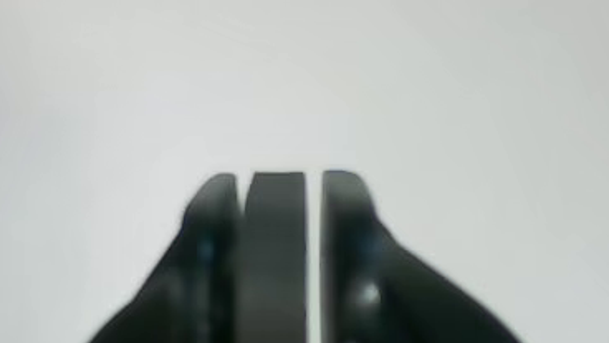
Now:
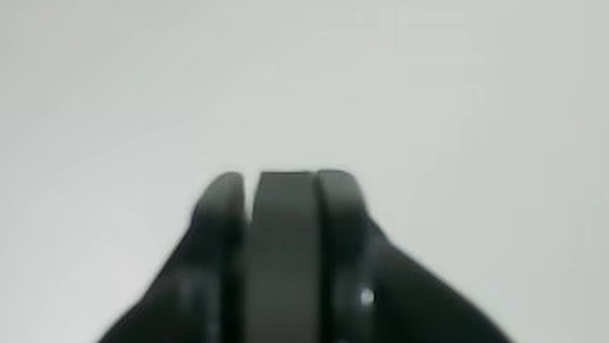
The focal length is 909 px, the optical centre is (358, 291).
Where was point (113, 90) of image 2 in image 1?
out of view
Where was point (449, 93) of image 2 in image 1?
out of view
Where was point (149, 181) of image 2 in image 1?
out of view
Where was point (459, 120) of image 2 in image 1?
out of view
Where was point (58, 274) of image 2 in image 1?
out of view
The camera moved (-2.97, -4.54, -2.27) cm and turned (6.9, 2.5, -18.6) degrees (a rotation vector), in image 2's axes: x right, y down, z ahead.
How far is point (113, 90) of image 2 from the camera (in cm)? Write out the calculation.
Match in image 1: out of view, so can't triangulate
Estimated depth ≈ 25.5 cm
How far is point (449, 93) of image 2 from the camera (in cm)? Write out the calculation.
Match in image 1: out of view, so can't triangulate
Estimated depth ≈ 29.8 cm
